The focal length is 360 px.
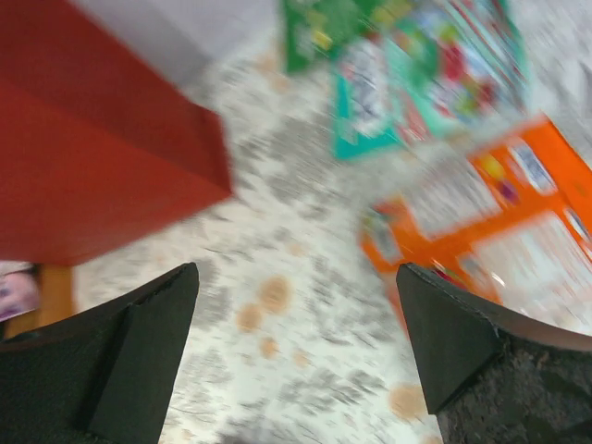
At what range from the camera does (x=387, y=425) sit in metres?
0.303

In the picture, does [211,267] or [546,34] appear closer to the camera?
[546,34]

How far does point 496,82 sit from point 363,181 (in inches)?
5.45

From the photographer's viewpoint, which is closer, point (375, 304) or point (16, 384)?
point (16, 384)

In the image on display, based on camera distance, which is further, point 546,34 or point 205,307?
point 205,307

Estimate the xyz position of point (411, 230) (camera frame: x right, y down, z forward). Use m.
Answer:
(0.091, 0.004, 0.295)

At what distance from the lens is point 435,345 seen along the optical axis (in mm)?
112

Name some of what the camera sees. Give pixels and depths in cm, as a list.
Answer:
- orange pack (499, 217): 27.2 cm

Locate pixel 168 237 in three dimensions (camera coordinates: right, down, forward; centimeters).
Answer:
(-17.2, 1.4, 47.8)

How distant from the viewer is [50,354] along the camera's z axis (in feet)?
0.207

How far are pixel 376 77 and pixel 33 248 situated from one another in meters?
0.469

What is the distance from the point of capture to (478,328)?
84mm

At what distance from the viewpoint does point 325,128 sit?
1.291 feet

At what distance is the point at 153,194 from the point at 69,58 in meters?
0.149

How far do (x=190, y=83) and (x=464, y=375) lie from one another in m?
0.534

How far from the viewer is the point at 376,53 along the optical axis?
35.6cm

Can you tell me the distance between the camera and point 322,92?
0.405 m

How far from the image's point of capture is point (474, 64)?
1.007 feet
